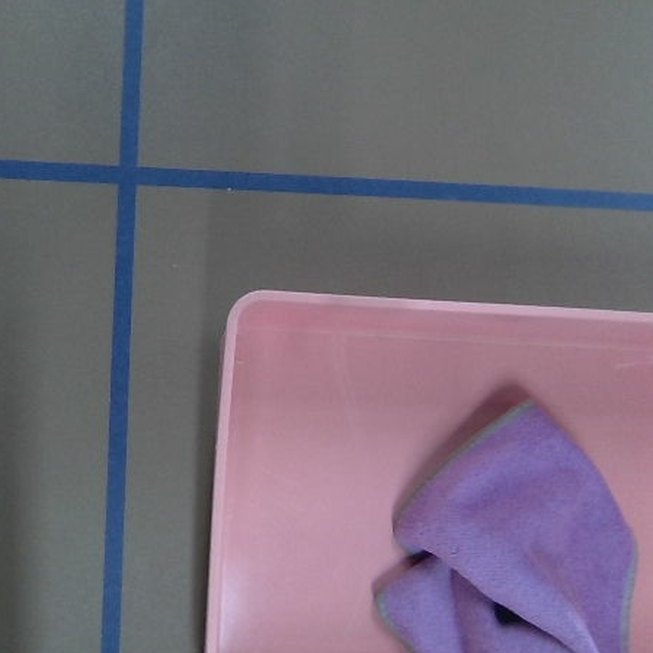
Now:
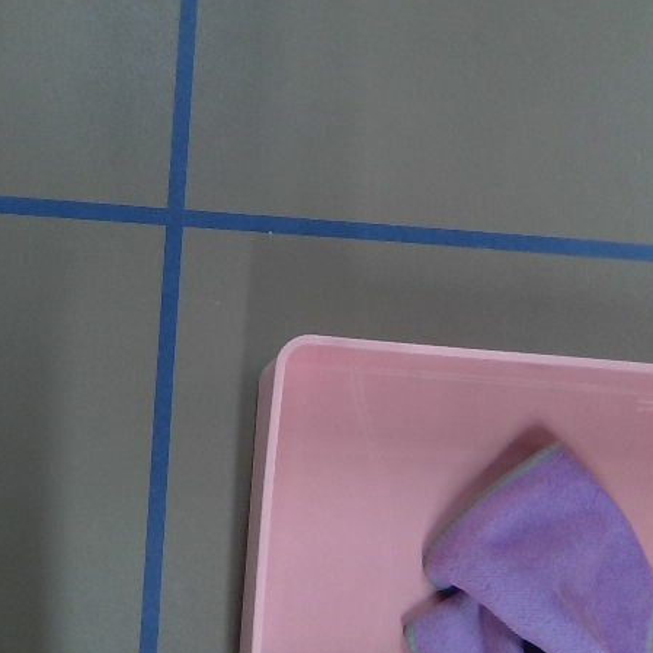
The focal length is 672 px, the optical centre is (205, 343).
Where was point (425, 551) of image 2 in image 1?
[395, 516]
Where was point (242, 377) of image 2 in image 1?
[202, 341]
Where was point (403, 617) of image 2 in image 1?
[374, 583]
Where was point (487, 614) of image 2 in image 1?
[458, 578]
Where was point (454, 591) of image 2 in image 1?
[425, 555]
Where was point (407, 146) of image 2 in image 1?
[371, 94]
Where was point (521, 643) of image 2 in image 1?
[492, 606]
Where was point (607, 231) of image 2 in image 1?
[580, 180]
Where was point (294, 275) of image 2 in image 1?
[254, 233]
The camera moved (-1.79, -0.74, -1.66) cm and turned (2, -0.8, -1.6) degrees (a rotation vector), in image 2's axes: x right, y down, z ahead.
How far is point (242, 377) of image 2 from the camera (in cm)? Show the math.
Same point in image 1: (202, 341)
Lens distortion: small
With the camera's turn undone = (202, 341) rotated by (-2, 0.8, 1.6) degrees = (211, 365)
Disparity in x = 211 - 242 = -31 px
Pixels from centre = 211 - 205 = 6 px
Depth = (focal length × move right - pixels from centre × move ahead) / disparity = (672 × (-1.79) - 6 × (-1.66)) / (-31) = (-1202.88 - (-9.96)) / (-31) = -1192.92 / (-31) = 38.5 cm
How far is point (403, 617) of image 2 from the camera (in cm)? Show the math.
Same point in image 1: (374, 583)
Lens distortion: small
With the camera's turn undone = (374, 583) rotated by (-2, 0.8, 1.6) degrees = (379, 616)
Disparity in x = 379 - 403 = -24 px
Pixels from centre = 379 - 205 = 174 px
Depth = (focal length × move right - pixels from centre × move ahead) / disparity = (672 × (-1.79) - 174 × (-1.66)) / (-24) = (-1202.88 - (-288.84)) / (-24) = -914.04 / (-24) = 38.1 cm
